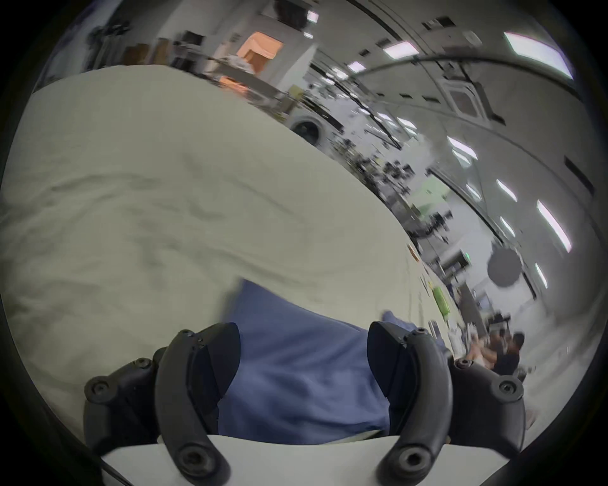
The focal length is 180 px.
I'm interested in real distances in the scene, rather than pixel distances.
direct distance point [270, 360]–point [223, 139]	39 cm.
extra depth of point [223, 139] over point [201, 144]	6 cm.
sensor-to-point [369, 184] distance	502 cm.
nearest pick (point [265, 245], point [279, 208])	Point [265, 245].
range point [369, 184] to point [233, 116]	525 cm.
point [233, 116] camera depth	45 cm.
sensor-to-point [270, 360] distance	13 cm.
